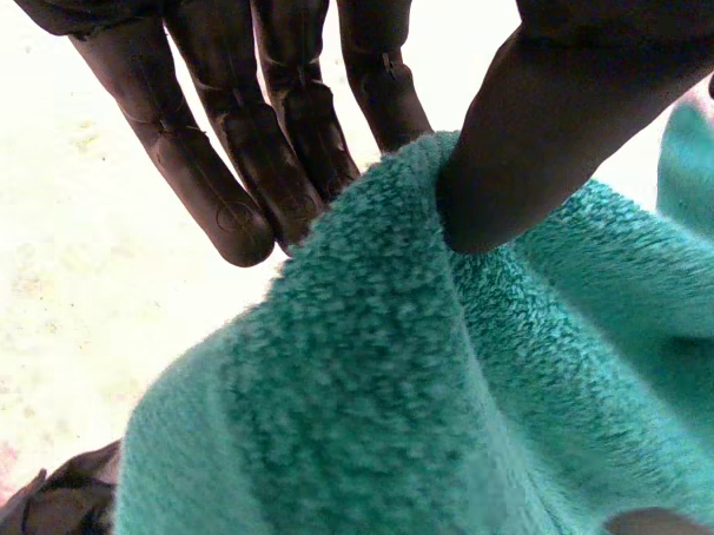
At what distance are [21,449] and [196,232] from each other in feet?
1.186

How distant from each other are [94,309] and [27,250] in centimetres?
10.7

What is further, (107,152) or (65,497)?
(107,152)

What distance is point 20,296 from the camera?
579mm

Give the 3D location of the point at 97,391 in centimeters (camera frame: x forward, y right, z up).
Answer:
(61.3, -34.7, -16.6)

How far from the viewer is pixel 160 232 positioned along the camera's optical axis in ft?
1.999

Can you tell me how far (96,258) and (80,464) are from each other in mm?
278

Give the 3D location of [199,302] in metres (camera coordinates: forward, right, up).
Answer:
(0.632, -0.215, -0.047)

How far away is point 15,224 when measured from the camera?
0.570m

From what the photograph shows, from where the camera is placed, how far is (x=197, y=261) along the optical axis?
24.57 inches

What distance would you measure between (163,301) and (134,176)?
168mm

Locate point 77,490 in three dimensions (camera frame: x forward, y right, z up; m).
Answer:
(0.388, -0.236, -0.189)

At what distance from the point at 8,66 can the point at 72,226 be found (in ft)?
0.670

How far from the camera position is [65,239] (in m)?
0.584

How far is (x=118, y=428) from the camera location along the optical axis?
62.4 cm

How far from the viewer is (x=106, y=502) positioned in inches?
14.93

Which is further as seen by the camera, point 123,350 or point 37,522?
point 123,350

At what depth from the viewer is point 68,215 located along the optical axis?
58.2 centimetres

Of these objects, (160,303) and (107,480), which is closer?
(107,480)

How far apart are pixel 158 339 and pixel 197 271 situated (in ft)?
0.350

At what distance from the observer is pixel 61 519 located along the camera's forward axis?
14.38 inches
